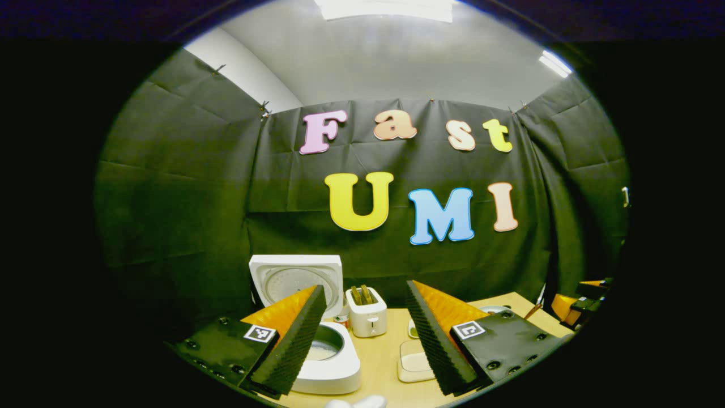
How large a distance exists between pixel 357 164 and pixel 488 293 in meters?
1.196

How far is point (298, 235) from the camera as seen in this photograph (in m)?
0.949

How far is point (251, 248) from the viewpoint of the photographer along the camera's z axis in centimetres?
94.5

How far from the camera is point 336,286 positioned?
0.463 metres

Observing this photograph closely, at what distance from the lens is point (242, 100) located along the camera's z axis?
0.838 m

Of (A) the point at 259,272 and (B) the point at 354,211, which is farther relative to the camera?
(B) the point at 354,211

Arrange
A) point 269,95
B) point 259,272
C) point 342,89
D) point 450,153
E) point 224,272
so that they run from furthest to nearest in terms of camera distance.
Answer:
point 342,89, point 269,95, point 450,153, point 224,272, point 259,272

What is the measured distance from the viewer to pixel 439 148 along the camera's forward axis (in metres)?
0.931

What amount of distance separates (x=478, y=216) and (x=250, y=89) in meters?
2.535

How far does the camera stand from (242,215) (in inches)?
36.65

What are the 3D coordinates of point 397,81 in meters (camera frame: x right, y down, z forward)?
(0.508, -2.014, 1.956)

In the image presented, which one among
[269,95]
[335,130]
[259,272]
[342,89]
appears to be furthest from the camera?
[342,89]

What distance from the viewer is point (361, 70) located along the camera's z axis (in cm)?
182.4

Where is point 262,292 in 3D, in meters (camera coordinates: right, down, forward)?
(-0.287, 0.282, 0.409)

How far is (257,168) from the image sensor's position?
1.030 m

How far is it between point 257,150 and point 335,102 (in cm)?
67.8

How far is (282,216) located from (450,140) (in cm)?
110.6

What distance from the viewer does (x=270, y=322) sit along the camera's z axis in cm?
8.1

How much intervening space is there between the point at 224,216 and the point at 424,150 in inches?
47.38

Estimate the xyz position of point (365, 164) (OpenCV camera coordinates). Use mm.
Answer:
(16, -261, 973)

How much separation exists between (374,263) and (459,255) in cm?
46.5

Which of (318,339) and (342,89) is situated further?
(342,89)

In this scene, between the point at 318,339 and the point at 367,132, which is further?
the point at 367,132
